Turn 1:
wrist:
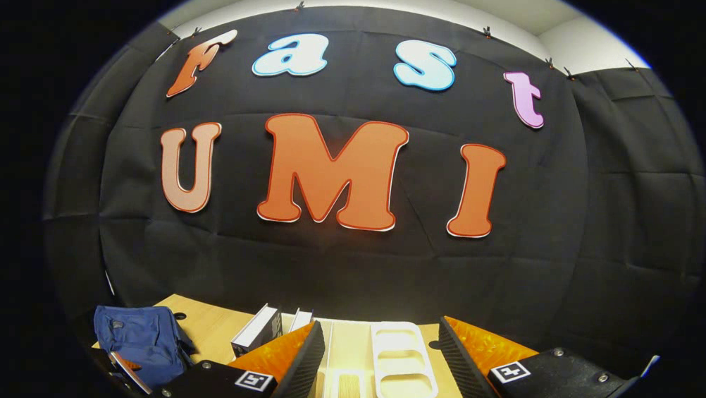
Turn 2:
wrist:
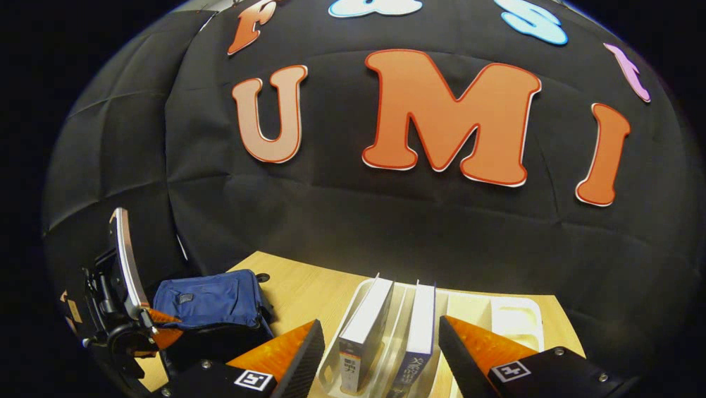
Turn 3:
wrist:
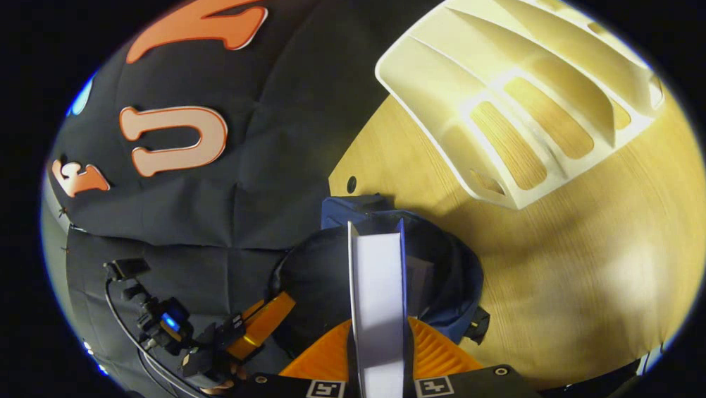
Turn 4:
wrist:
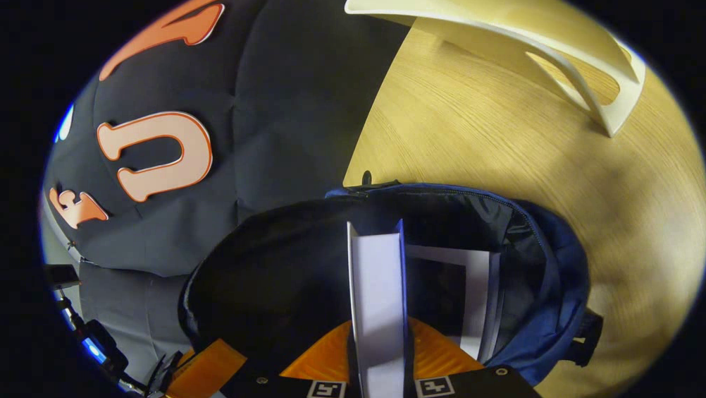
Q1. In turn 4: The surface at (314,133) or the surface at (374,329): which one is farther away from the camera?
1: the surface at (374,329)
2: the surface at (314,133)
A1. 2

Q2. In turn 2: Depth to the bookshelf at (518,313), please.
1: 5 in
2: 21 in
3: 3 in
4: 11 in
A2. 4

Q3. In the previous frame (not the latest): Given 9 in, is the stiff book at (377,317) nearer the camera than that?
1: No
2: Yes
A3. 2

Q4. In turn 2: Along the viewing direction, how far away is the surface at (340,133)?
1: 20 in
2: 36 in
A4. 1

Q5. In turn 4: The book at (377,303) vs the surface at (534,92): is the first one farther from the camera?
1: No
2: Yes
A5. 1

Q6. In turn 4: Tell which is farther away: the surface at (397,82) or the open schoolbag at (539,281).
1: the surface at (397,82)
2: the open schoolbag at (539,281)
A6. 1

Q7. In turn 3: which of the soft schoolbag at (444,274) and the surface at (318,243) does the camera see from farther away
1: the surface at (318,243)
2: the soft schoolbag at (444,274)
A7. 2

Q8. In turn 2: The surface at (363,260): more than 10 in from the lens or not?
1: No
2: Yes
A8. 2

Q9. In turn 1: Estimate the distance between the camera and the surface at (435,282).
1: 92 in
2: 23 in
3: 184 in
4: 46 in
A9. 2

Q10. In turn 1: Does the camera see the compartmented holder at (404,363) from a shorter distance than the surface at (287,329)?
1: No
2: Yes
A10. 2

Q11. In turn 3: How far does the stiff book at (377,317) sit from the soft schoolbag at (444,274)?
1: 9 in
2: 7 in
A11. 1

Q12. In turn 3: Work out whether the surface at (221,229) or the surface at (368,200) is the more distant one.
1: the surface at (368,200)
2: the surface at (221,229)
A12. 2

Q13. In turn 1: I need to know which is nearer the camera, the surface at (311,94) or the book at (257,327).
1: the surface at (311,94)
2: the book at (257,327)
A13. 2

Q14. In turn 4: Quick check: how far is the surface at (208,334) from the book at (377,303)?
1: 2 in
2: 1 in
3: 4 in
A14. 3

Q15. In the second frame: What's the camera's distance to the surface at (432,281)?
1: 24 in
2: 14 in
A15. 1

